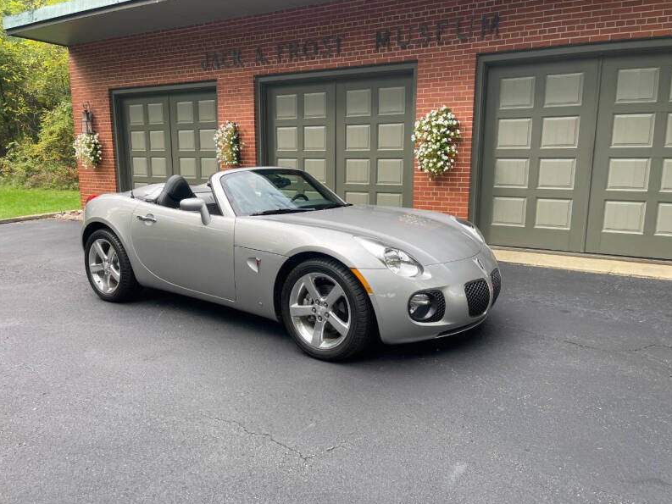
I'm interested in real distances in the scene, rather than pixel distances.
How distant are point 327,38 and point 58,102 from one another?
875 inches

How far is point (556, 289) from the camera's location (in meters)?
5.54

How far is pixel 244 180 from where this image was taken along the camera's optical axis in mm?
4513

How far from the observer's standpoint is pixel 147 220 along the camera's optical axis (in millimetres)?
4607

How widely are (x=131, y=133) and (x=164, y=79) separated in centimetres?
176

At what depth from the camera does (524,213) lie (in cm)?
759

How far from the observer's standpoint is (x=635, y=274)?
6145 mm

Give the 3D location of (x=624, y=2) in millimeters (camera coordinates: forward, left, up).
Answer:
(6402, -3569, 3077)

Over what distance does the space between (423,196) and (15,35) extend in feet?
29.5

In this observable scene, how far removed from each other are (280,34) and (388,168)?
9.81 feet

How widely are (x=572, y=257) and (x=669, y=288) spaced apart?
1625 millimetres

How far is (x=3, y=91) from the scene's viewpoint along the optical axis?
2511 centimetres

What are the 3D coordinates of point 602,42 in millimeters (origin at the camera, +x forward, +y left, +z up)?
(6601, -3388, 2665)

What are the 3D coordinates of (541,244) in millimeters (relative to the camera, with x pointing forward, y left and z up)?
(7521, -2976, 111)

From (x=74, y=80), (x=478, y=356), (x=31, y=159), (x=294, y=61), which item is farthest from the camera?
(x=31, y=159)

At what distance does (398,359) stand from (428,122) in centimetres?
491

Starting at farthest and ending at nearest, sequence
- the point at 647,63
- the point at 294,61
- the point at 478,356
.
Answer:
1. the point at 294,61
2. the point at 647,63
3. the point at 478,356

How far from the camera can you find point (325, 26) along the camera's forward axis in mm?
8433

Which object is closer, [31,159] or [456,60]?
[456,60]

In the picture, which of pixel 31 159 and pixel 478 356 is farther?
pixel 31 159

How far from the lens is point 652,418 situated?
9.28ft

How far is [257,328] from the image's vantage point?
4.36 metres
